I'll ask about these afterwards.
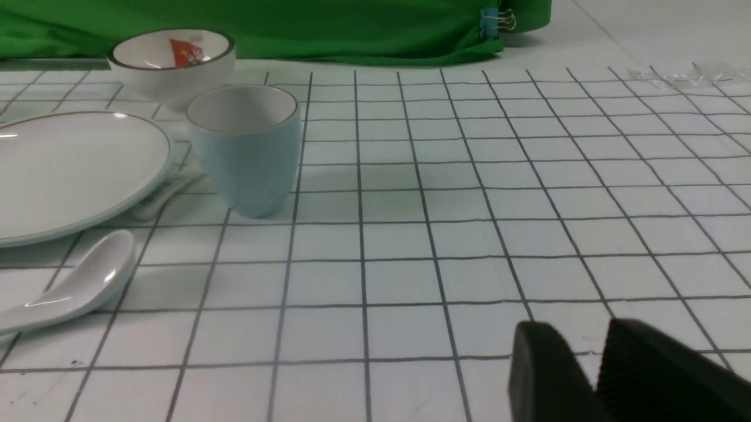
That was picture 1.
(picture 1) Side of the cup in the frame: left.
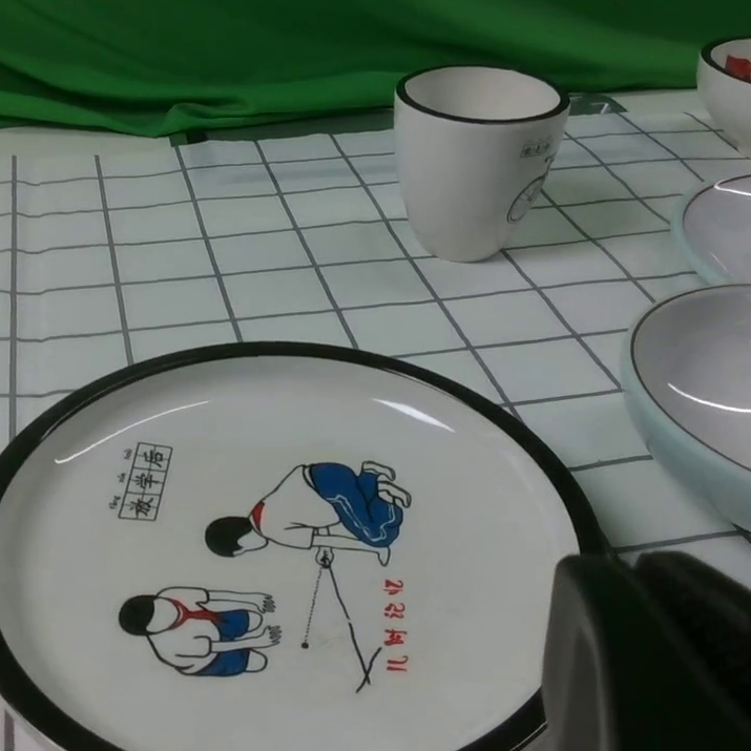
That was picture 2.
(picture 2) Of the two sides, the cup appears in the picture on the right.
